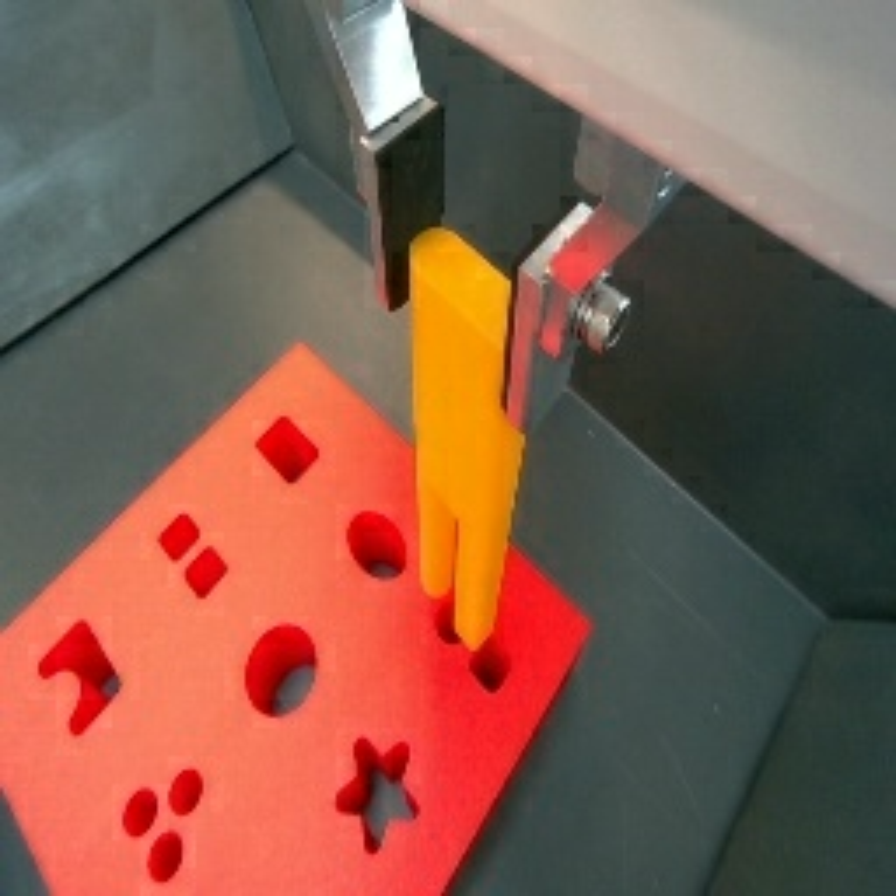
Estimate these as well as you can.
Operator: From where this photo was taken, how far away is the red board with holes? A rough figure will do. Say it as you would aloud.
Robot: two hundred seventy-six millimetres
